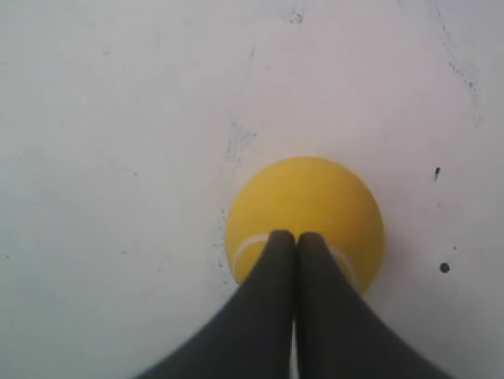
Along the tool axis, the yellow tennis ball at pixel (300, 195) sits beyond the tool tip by 3.5 cm.
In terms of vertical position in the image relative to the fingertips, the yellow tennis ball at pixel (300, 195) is further up.
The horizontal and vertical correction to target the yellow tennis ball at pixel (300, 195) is 0.3 cm right and 0.3 cm up.
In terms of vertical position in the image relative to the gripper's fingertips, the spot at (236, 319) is further down.
